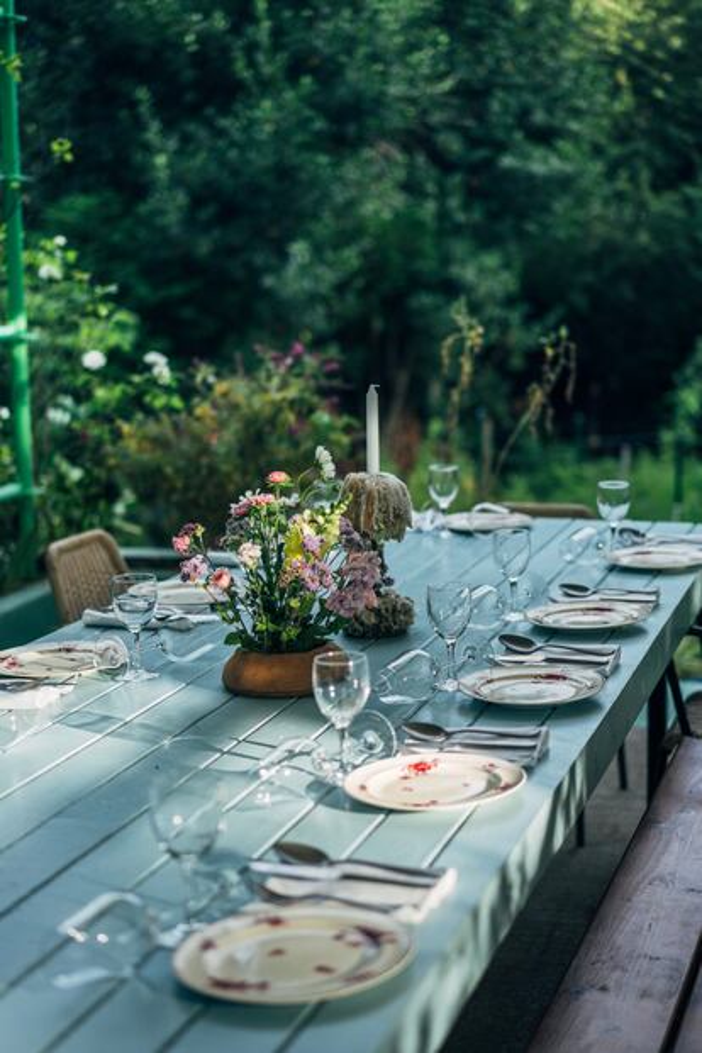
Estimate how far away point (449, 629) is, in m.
2.688
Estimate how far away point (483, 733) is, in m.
2.383
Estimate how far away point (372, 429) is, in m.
3.031
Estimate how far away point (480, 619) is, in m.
3.119
